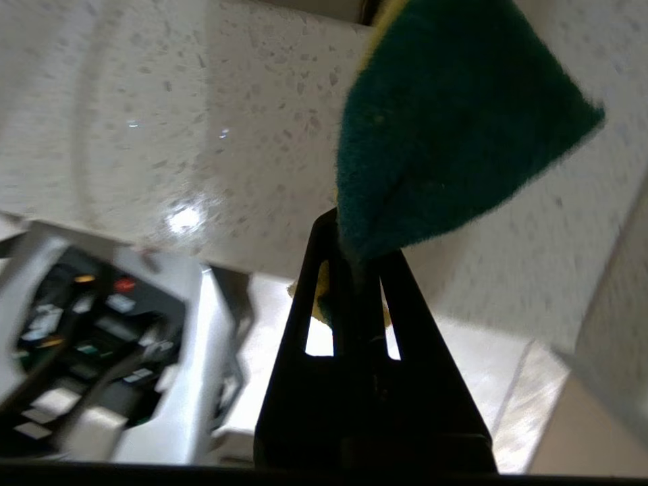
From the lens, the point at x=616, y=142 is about 168 mm away.
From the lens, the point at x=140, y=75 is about 163 mm away.
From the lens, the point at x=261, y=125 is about 166 mm away.
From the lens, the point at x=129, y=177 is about 171 mm away.
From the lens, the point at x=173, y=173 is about 171 mm away.
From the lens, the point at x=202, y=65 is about 162 mm away.
